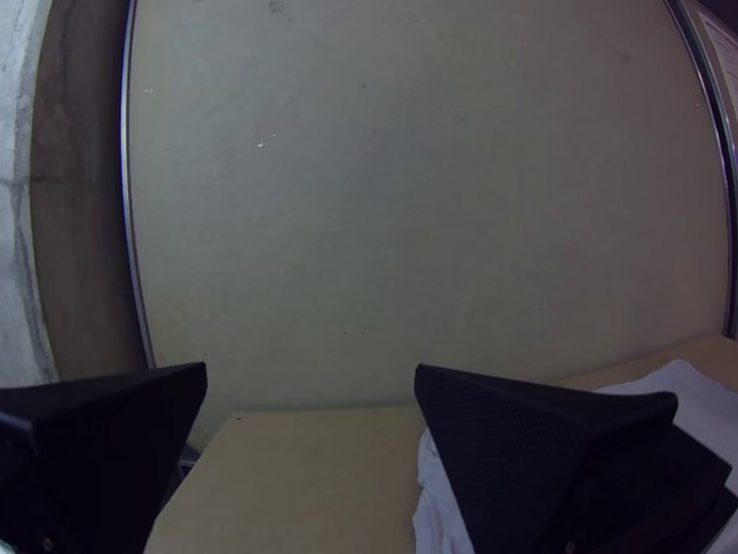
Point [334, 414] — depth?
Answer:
around 20 in
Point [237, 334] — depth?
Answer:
around 23 in
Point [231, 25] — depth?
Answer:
around 19 in
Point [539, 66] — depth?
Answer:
around 21 in
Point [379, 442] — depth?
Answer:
around 17 in
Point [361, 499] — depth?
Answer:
around 13 in
